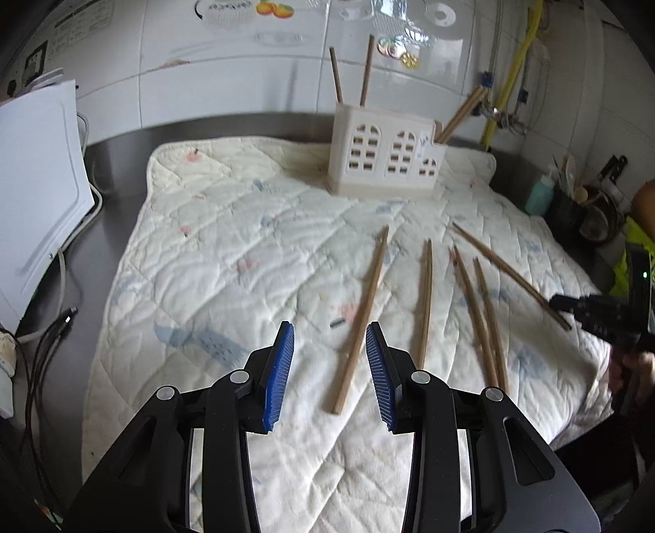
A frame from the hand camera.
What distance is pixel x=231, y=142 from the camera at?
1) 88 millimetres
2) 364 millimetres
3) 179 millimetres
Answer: 2) 364 millimetres
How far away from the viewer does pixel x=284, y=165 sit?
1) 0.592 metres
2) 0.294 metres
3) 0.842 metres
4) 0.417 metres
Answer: 4) 0.417 metres
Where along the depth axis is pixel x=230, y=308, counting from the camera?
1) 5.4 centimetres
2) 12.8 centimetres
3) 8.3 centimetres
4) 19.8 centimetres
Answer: 4) 19.8 centimetres
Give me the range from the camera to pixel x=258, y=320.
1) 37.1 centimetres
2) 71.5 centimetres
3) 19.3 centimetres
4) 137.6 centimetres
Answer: 3) 19.3 centimetres
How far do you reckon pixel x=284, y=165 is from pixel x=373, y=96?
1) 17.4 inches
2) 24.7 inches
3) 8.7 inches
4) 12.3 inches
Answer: 3) 8.7 inches
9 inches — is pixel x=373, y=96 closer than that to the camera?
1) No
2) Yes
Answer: 1) No
